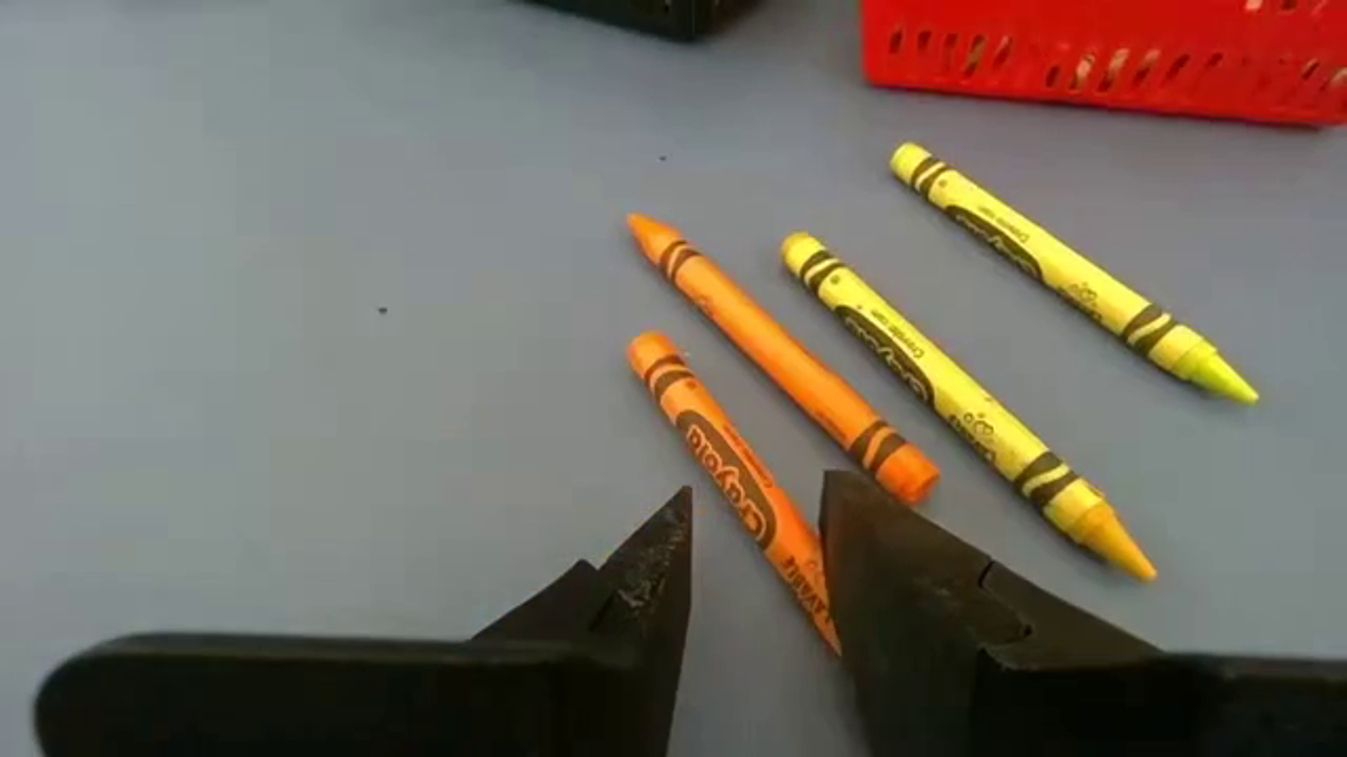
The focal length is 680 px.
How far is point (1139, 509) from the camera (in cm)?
11.6
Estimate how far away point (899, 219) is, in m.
0.163
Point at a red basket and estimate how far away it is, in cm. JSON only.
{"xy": [1232, 59], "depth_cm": 16.6}
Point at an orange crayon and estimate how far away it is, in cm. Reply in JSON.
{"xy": [815, 387], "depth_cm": 12.4}
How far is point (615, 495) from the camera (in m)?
0.121
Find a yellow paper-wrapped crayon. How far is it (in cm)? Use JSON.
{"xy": [1139, 322], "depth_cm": 13.3}
